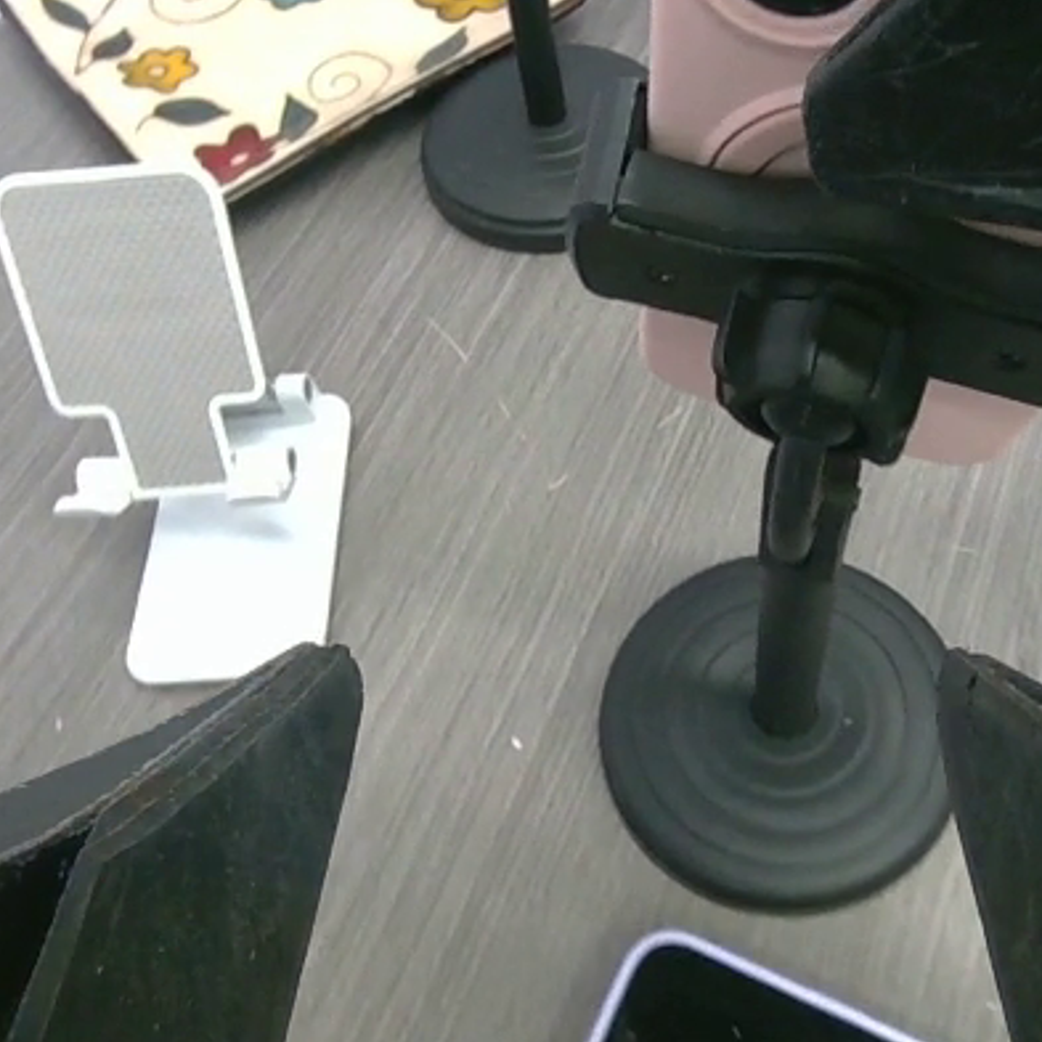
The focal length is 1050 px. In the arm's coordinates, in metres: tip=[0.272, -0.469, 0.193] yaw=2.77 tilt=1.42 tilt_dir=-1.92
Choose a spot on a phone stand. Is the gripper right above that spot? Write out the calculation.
Phone stand: at (780, 756)
Going straight down, the gripper lands at: (706, 922)
Error right in the image: about 0.023 m
Error up in the image: about 0.042 m
Image right, in the arm's axes = (cos(yaw), sin(yaw)) = (cos(2.77), sin(2.77)) = (-0.932, 0.363)
Image up, in the arm's axes = (-sin(yaw), cos(yaw)) = (-0.363, -0.932)
Move = error right * image right + error up * image up = 0.023 * (-0.932, 0.363) + 0.042 * (-0.363, -0.932) = (-0.037, -0.031) m
New position = tip + move = (0.272, -0.469) + (-0.037, -0.031) = (0.235, -0.500) m
Distance to move = sqrt((-0.037)^2 + (-0.031)^2) = 0.048 m
Lined up (within 0.02 m)? 0.048 >= 0.02, so no
